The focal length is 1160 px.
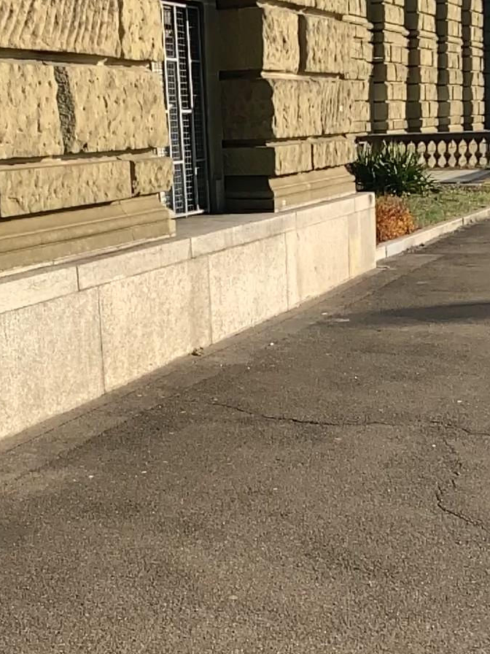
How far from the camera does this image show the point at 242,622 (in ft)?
11.2

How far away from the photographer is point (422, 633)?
3334 mm

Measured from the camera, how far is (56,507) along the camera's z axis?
14.6 feet

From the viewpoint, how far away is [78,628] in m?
3.39
